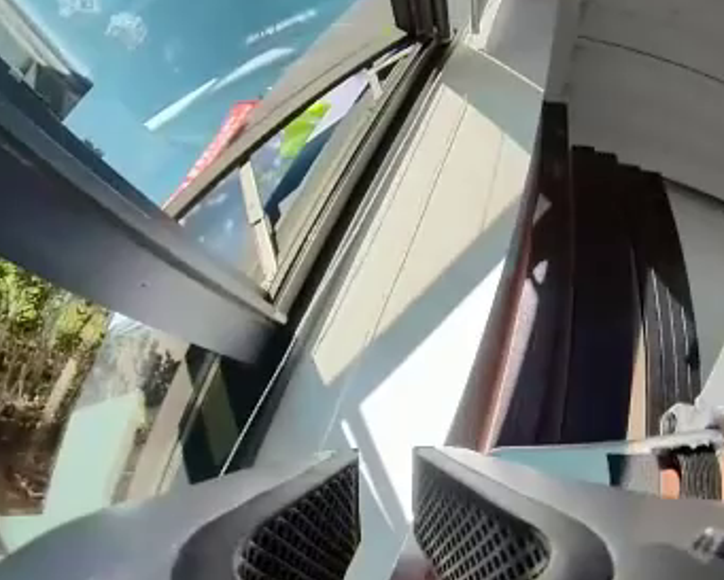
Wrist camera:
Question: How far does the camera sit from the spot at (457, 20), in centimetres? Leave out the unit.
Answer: 67.9

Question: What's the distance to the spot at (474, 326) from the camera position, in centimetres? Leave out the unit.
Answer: 43.8

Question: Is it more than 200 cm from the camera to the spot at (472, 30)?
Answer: Nope

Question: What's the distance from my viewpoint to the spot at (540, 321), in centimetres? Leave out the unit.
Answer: 48.0

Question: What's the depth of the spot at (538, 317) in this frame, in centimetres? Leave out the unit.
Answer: 48.2

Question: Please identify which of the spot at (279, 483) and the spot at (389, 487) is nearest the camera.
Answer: spot at (279, 483)

